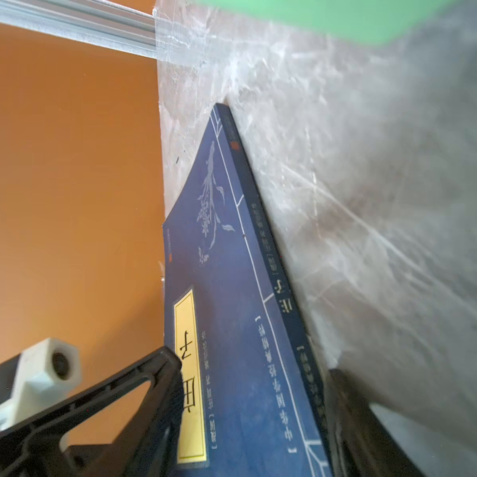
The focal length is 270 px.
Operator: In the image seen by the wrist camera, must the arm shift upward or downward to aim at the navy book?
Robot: Down.
